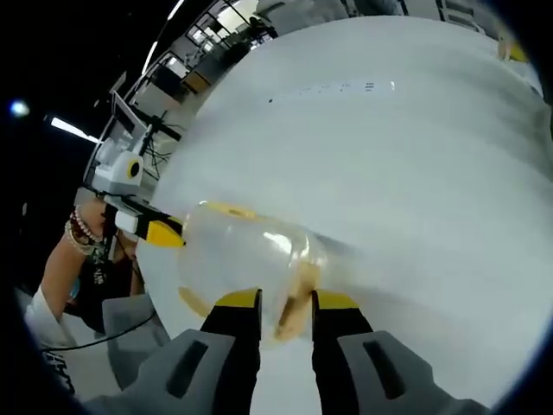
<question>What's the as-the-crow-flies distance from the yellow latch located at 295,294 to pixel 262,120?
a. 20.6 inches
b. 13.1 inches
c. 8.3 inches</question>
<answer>b.</answer>
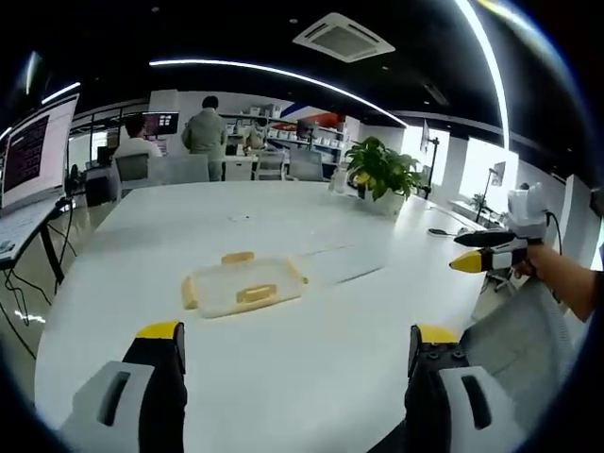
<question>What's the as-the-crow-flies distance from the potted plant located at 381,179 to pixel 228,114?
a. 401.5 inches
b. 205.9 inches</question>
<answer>b.</answer>
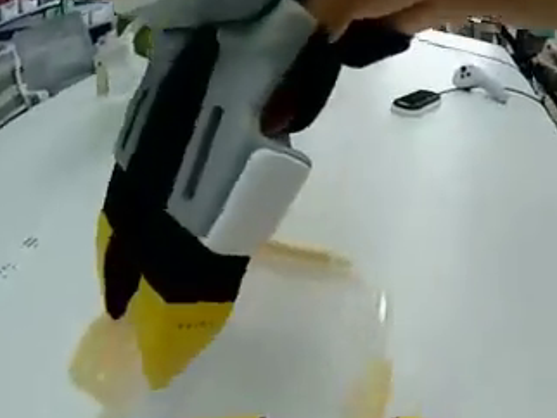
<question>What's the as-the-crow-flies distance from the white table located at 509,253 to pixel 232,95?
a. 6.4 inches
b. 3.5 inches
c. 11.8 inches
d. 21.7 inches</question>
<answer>c.</answer>
